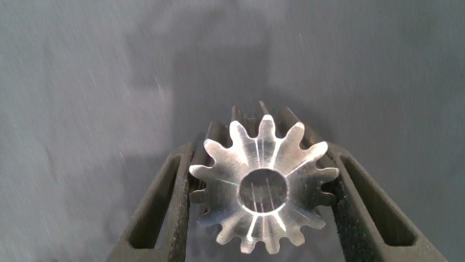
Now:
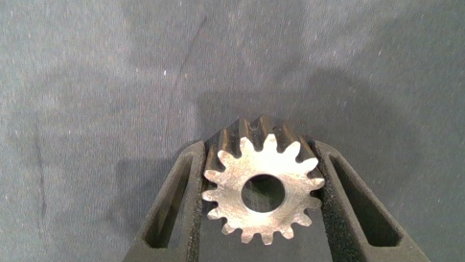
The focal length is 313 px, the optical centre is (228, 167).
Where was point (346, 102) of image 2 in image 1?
[93, 240]
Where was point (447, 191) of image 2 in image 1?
[202, 261]
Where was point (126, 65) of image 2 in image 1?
out of view
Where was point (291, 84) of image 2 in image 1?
[54, 245]
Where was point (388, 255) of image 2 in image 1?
on the gripper
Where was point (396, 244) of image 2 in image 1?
on the gripper
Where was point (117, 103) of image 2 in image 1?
out of view
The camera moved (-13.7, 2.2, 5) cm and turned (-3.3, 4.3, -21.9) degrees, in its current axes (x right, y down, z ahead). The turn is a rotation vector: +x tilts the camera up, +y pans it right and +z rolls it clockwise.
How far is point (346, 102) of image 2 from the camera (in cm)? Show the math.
Match in image 1: (93, 240)
Lens distortion: small
Corrected for the turn = (93, 240) rotated by (3.3, -4.3, 21.9) degrees = (51, 162)
Shift in x = 51 - 346 = -295 px
Pixels from centre = 51 - 228 = -177 px
Depth = (focal length * move right - pixels from centre * move ahead) / shift = (313 * (-13.7) - (-177) * 5) / (-295) = (-4288.1 - (-885)) / (-295) = -3403.1 / (-295) = 11.5 cm
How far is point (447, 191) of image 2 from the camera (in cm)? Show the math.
Match in image 1: (202, 261)
Lens distortion: small
Corrected for the turn = (202, 261) rotated by (3.3, -4.3, 21.9) degrees = (149, 222)
Shift in x = 149 - 447 = -298 px
Pixels from centre = 149 - 228 = -79 px
Depth = (focal length * move right - pixels from centre * move ahead) / shift = (313 * (-13.7) - (-79) * 5) / (-298) = (-4288.1 - (-395)) / (-298) = -3893.1 / (-298) = 13.1 cm
